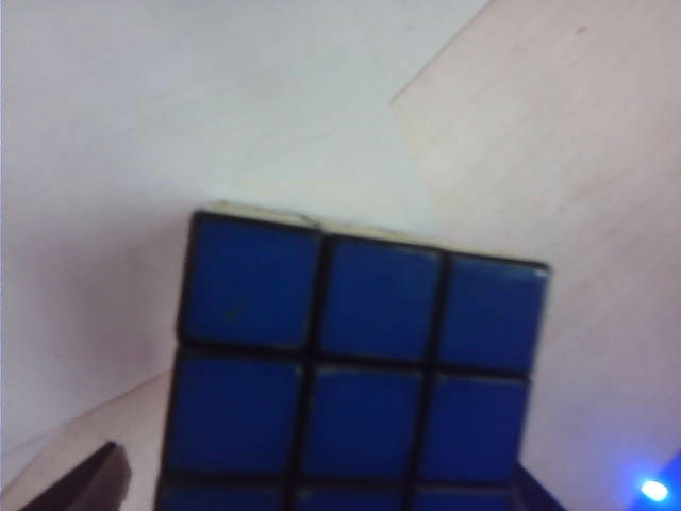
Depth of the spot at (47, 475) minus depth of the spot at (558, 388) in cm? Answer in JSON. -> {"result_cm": -2.9}
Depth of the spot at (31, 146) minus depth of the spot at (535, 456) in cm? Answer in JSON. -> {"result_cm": -4.0}
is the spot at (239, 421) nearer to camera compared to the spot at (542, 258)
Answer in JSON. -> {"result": true}
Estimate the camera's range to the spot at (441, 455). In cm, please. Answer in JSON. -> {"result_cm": 7.7}
